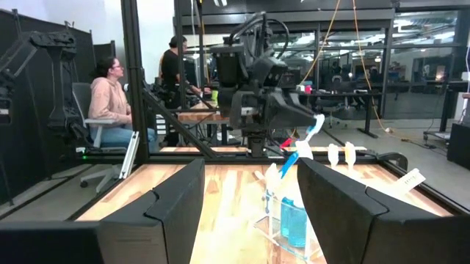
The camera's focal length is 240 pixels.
In image space, the end effector points at the blue bottle seen at <288, 202> after moving down.
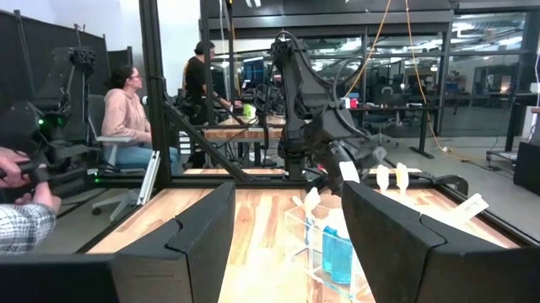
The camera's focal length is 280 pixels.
In image space, the end effector points at the blue bottle seen at <342, 248> after moving down.
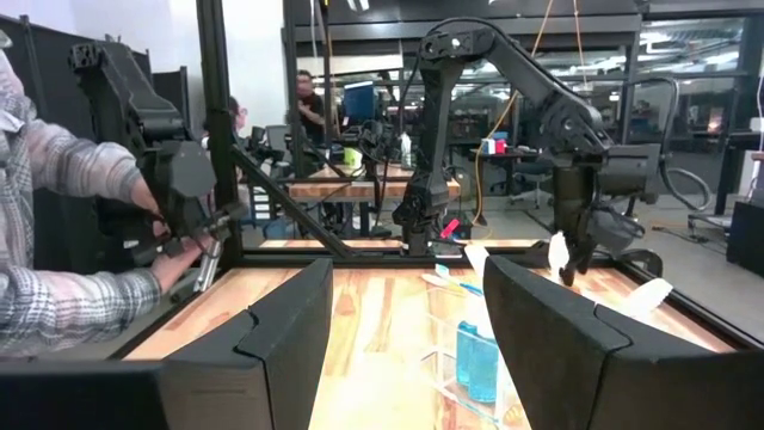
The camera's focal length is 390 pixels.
In image space, the end effector points at the blue bottle seen at <468, 329> after moving down.
